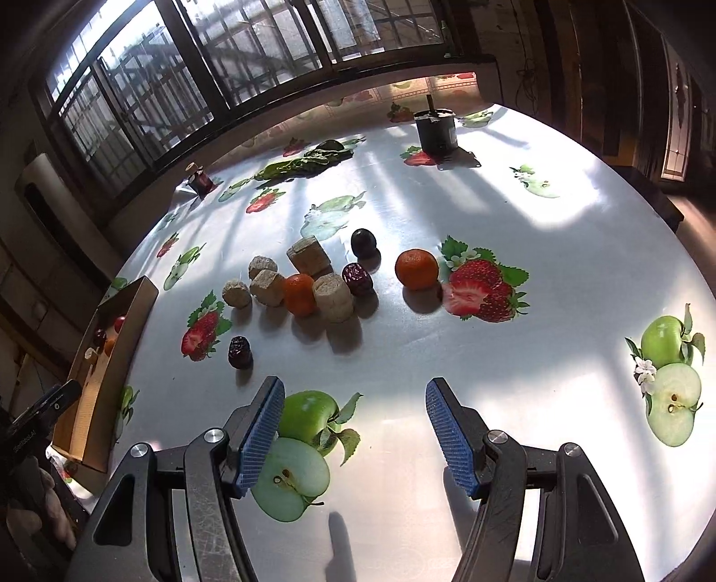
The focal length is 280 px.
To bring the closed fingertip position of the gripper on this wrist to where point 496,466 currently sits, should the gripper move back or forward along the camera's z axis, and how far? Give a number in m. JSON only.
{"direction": "back", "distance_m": 0.069}

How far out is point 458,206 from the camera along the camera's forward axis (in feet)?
0.822

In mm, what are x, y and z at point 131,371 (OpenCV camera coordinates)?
(-292, 82, 267)

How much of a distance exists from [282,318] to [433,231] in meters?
0.157

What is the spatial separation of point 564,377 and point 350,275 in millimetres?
169

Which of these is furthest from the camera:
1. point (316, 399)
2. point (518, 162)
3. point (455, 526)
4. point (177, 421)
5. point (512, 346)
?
point (518, 162)

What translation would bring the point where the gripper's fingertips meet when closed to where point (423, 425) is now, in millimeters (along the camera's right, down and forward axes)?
(39, 29, 14)

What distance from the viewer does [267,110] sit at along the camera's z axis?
3.280ft

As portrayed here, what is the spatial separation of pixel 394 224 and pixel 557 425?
0.224 metres

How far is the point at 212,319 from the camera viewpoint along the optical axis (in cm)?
26.5

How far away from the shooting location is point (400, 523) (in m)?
0.112

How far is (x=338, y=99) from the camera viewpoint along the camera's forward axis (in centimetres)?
50.8

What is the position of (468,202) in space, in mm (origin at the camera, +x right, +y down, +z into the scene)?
(118, -110, 251)

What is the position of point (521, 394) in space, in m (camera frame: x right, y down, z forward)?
(0.097, 0.049, 0.132)

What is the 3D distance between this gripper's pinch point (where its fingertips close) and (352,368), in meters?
0.052

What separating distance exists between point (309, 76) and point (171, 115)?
0.853 meters

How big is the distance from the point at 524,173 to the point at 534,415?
0.278 meters

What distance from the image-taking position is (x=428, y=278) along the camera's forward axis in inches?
7.42

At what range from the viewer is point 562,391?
0.121m

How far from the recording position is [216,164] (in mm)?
657

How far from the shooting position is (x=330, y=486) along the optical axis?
0.445 feet

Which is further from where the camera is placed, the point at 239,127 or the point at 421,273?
the point at 239,127

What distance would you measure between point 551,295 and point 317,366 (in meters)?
0.177

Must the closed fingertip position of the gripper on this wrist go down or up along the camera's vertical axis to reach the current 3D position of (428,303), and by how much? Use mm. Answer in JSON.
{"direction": "up", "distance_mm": 40}

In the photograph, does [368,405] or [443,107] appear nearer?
[368,405]

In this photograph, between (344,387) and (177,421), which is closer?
(344,387)

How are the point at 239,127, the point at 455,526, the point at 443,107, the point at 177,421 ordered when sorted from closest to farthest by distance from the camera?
the point at 455,526, the point at 177,421, the point at 443,107, the point at 239,127
